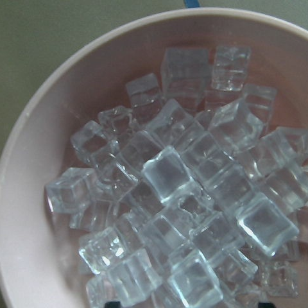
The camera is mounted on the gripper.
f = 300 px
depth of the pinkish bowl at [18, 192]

15.1 centimetres.

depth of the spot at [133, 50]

15.0 centimetres.

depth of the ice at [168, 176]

15.3 centimetres.

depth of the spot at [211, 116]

17.8 centimetres.

